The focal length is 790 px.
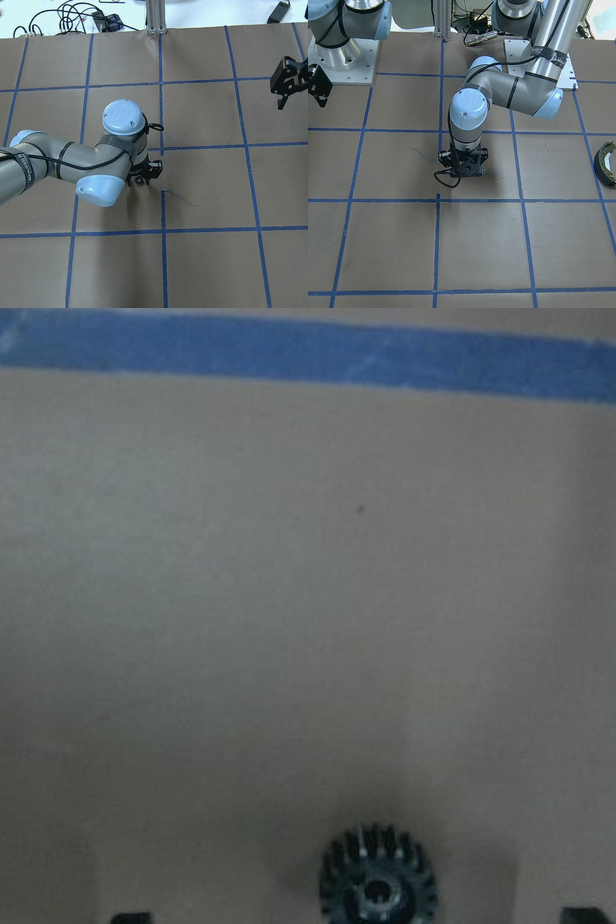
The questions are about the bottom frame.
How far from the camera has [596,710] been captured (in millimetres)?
148

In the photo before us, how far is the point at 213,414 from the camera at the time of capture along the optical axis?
5.44 inches

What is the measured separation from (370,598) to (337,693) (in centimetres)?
1.9

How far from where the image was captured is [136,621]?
0.14 meters

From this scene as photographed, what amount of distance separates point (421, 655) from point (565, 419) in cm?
4.8

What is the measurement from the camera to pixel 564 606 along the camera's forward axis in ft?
0.47

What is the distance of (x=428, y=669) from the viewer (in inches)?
5.75

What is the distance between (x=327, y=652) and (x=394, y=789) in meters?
0.03

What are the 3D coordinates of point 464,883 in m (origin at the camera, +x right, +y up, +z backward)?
(0.031, -0.053, -0.153)

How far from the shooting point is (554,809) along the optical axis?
0.15 meters

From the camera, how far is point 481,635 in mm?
145

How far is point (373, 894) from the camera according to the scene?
14.7cm

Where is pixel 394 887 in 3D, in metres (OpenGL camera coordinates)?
(0.016, -0.051, -0.147)

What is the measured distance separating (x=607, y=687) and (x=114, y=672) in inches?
3.60

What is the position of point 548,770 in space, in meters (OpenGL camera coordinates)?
(0.046, -0.029, -0.149)

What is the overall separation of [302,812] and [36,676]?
0.185 feet

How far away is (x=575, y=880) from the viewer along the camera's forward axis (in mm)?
153

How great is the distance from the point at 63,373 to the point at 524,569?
0.09 metres
